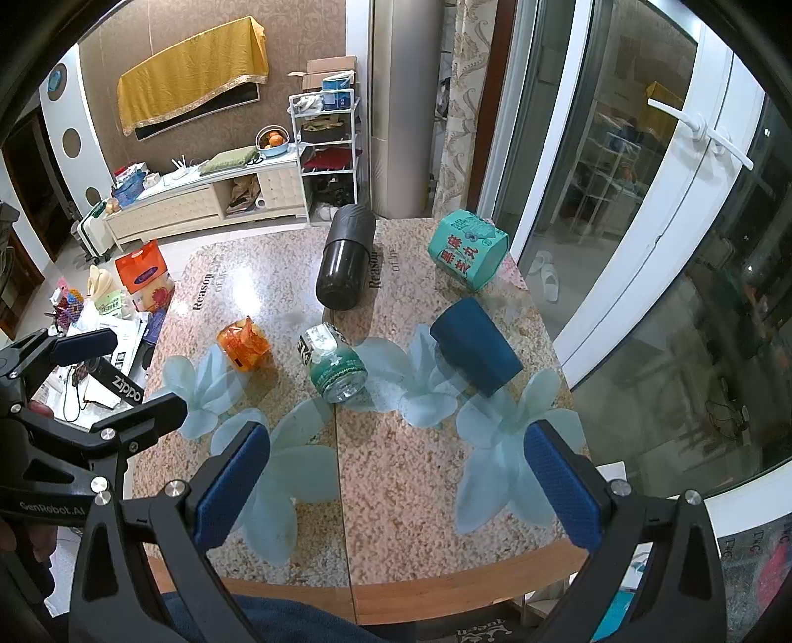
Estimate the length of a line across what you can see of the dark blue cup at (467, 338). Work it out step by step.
Physical span ≈ 11.5 cm
Edges: (445, 310), (504, 385)
Span in pixels = √((504 − 445)² + (385 − 310)²) = 95 px
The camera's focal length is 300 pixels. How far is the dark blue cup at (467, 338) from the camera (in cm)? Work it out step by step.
Depth = focal length × physical span ÷ span in pixels = 300 × 11.5 ÷ 95 = 36.3 cm
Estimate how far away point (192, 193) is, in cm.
146.7
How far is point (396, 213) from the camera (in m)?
1.71
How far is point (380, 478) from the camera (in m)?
0.32
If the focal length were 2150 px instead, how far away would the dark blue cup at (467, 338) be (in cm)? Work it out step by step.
Depth = focal length × physical span ÷ span in pixels = 2150 × 11.5 ÷ 95 = 260.3 cm
